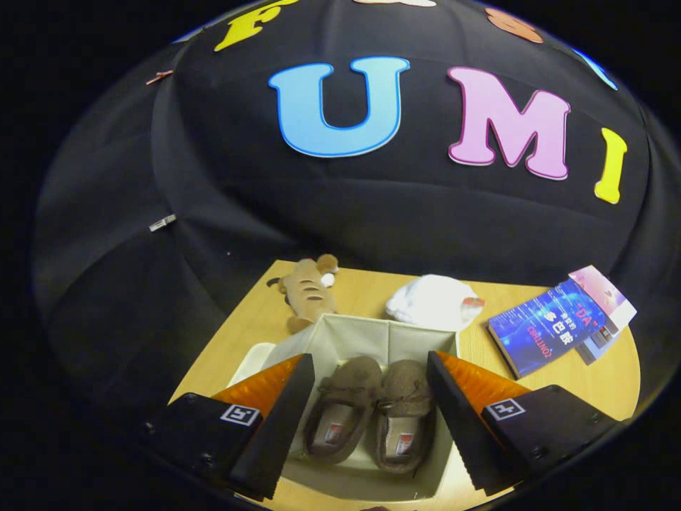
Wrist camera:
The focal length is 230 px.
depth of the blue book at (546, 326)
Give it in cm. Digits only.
30.4

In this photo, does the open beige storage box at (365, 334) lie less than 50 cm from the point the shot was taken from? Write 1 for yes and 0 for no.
1

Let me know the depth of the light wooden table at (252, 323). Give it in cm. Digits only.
51.4

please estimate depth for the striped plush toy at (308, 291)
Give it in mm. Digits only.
509

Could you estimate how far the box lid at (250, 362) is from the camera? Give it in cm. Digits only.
38.7

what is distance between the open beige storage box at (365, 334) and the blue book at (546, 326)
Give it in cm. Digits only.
37.1

